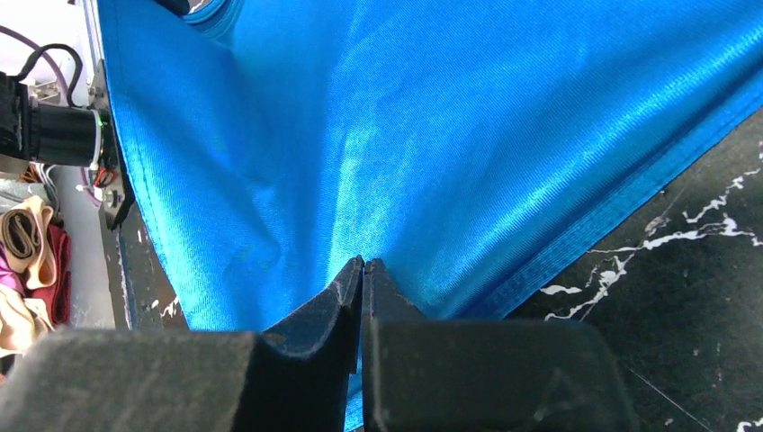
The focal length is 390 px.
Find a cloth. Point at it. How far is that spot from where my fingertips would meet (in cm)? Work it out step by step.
Where the fingertips would meet: at (361, 266), depth ≈ 14.9 cm
Cloth: at (441, 135), depth ≈ 13.5 cm
Forward = object depth − fingertip depth = 13.5 − 14.9 = -1.4 cm
Right of the fingertips ≈ 2.8 cm
Down from the fingertips ≈ -4.7 cm
Straight-line distance = √(forward² + right² + down²) = √((-1.4)² + 2.8² + (-4.7)²) = 5.6 cm
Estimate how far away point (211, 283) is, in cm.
15.4
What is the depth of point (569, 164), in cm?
10.8
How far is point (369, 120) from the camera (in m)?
0.158
